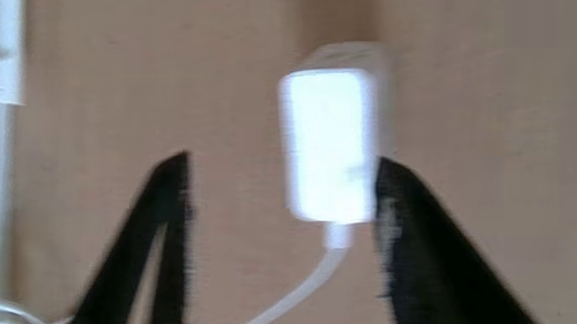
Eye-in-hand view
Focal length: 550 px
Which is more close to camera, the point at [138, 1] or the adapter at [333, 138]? the adapter at [333, 138]
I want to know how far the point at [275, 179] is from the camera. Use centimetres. 24.2 centimetres
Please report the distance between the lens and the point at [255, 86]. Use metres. 0.240 metres
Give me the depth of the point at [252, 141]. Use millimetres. 243 millimetres
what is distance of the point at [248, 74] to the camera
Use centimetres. 24.0 centimetres
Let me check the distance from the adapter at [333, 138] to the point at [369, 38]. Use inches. 2.7 inches
